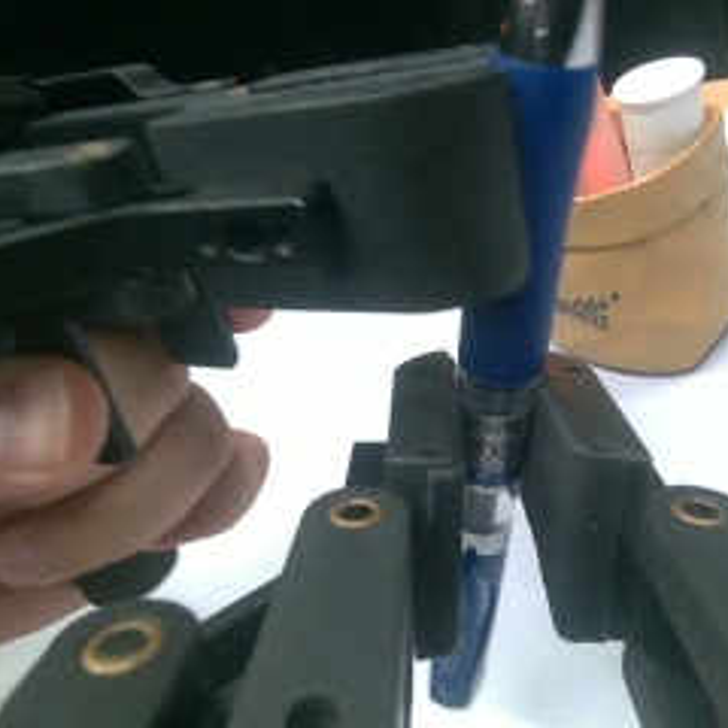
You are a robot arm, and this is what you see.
1. Grasp planning: width of the white cylinder at (659, 104)? Roughly is fine. Write numbers in words.
one inch
2. Let me check the distance from the white cylinder at (659, 104) to the small tan pouch-shaped holder at (650, 259). Roughly is fine. Write numbers in words.
two inches
3. For this image, determine the depth of the white cylinder at (659, 104). Roughly is fine. Write numbers in words.
eight inches
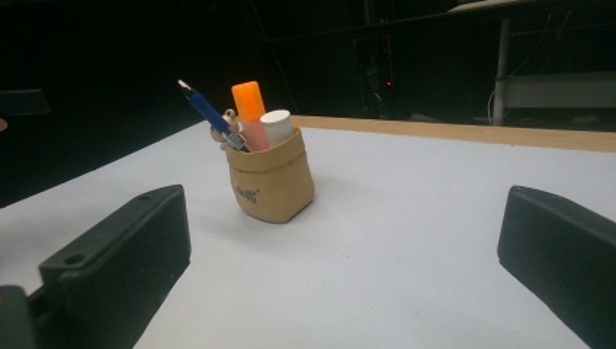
4. Grasp planning: width of the white cylindrical stick at (273, 127)? Roughly is fine. Write numbers in words.
one inch
5. Let me check the distance from the white cylindrical stick at (273, 127) to the blue pen at (211, 115). Roughly is fine. Write numbers in words.
two inches
6. For this image, determine the depth of the white cylindrical stick at (273, 127). Roughly is fine. Write numbers in words.
eleven inches
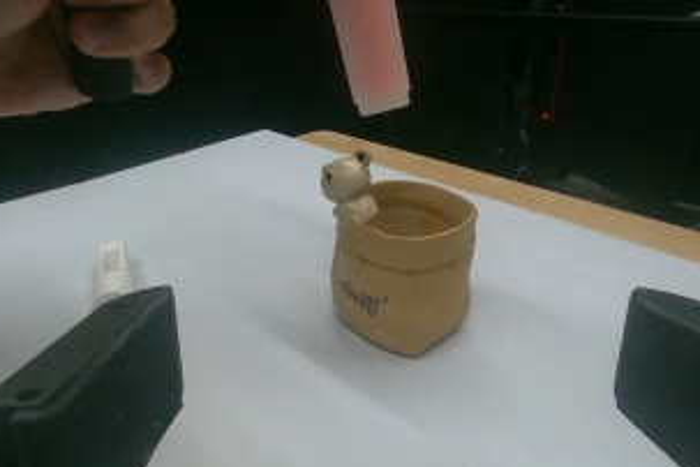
7. Grasp planning: width of the cup at (403, 264)? Roughly is fine. Write numbers in words.
three inches
8. Let me check the distance from the cup at (403, 264) to the small white tube at (114, 271). Roughly is fine. Write numbers in words.
eight inches
9. For this image, determine the depth of the small white tube at (114, 271). Roughly is fine. Write numbers in words.
thirteen inches
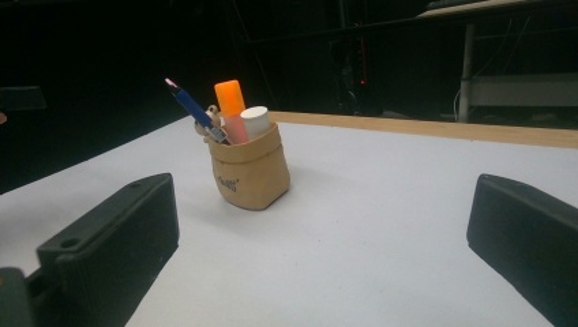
10. For this image, determine the depth of the white cylinder at (254, 121). Roughly is fine. Write numbers in words.
eleven inches
